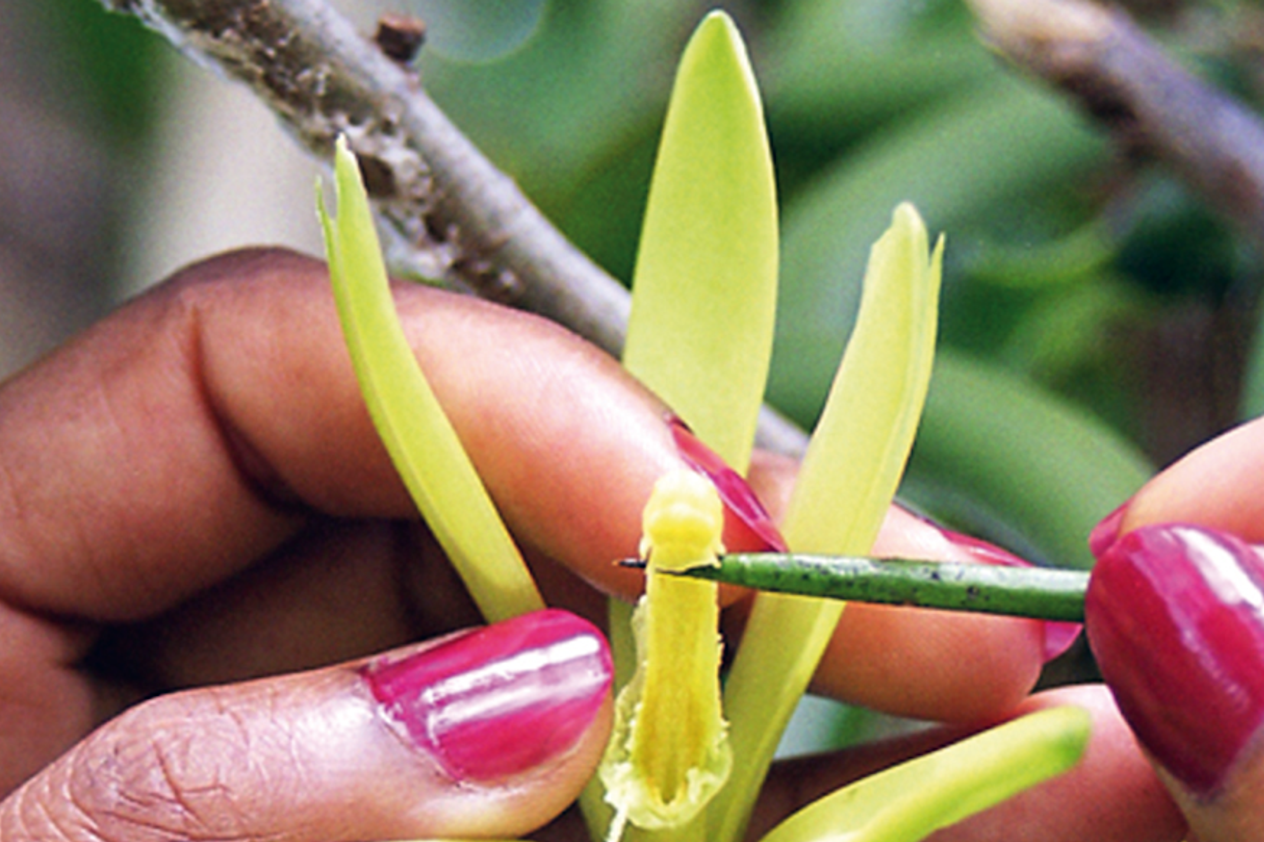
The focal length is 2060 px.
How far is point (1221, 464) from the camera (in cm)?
12.0
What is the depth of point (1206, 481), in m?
0.119
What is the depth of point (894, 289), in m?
0.110
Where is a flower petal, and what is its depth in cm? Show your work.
Position in the image: (416, 410)
Edges: (337, 142), (501, 618)
Span in pixels = √((501 − 337)² + (618 − 142)²) = 503 px
True span ≈ 2.7 cm
Depth = focal length × true span / span in pixels = 2060 × 2.7 / 503 = 11.1 cm
